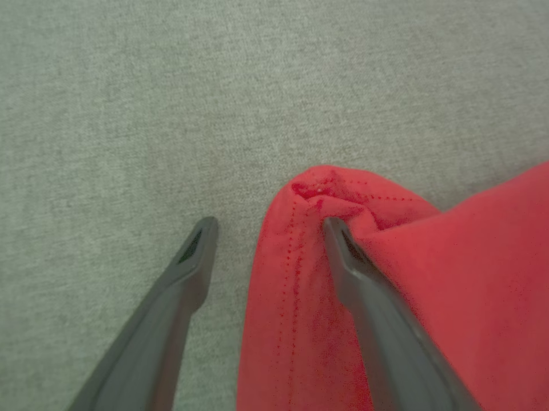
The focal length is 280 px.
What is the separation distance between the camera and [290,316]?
0.093 m

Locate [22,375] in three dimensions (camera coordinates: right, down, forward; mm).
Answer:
(-80, 54, 77)

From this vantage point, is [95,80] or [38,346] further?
[95,80]

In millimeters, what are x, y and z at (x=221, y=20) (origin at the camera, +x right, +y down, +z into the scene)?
(-23, -82, 122)

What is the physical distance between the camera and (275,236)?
0.100 meters

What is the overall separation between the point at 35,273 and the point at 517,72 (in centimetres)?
22.4

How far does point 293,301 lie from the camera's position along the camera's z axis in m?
0.094

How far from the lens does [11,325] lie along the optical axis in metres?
0.080

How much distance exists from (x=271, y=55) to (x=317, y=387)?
13.0 centimetres

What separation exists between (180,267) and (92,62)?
0.310 ft

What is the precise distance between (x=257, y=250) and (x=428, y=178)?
74mm

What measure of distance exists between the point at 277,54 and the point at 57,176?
100mm

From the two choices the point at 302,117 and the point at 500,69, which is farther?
the point at 500,69

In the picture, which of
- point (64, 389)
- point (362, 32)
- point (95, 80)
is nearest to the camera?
point (64, 389)

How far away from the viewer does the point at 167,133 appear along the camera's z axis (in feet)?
0.338

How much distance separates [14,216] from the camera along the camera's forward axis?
0.291 feet

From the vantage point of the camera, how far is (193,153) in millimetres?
102

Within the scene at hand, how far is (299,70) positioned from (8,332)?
144mm

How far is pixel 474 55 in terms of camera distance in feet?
0.446

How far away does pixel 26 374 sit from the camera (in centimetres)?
7.8

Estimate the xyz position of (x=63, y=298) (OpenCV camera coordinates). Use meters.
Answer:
(-0.070, 0.031, 0.084)

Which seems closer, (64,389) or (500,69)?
(64,389)

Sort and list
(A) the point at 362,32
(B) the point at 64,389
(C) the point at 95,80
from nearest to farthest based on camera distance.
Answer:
(B) the point at 64,389
(C) the point at 95,80
(A) the point at 362,32
